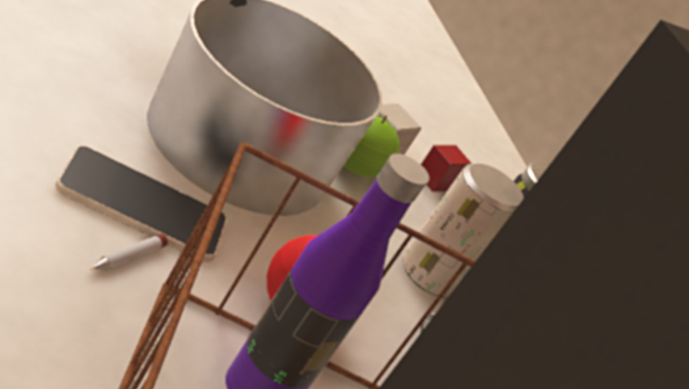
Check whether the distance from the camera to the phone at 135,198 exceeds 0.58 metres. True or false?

true

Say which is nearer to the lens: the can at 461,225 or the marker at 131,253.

the marker

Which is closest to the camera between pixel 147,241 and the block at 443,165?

pixel 147,241

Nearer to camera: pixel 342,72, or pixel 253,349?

pixel 253,349

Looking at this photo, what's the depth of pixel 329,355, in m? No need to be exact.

0.80 metres

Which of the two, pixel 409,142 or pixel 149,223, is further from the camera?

pixel 409,142

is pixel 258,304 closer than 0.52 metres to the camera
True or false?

false

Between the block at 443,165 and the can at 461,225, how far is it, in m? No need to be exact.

0.20 metres

